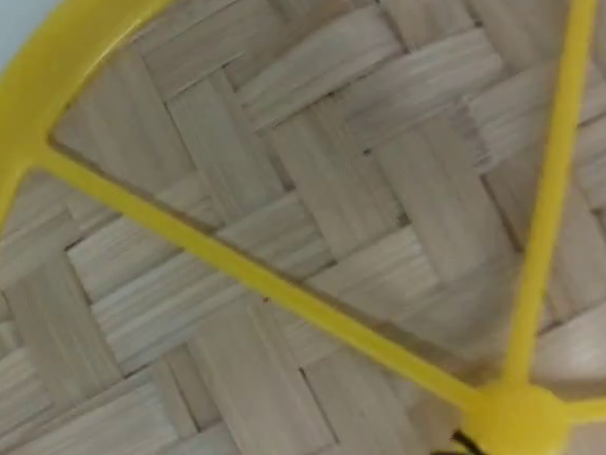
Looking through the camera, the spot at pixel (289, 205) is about 18 cm away.
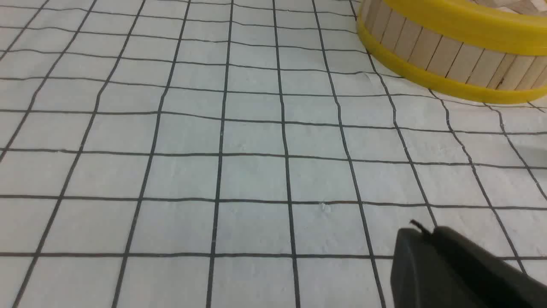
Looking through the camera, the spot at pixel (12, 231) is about 22 cm away.
